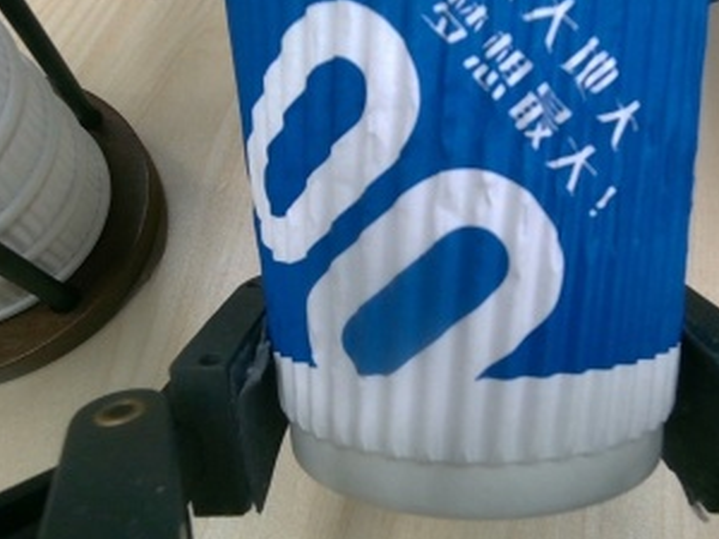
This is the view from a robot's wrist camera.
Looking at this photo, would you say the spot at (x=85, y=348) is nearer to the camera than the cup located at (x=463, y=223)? No.
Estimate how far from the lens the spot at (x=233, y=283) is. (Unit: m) 0.171 m.
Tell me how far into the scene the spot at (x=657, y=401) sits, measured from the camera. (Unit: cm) 6.0 cm.
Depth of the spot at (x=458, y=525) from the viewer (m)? 0.142 m.
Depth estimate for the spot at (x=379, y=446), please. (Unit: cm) 6.0 cm.
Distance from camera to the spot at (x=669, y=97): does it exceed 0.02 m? Yes.
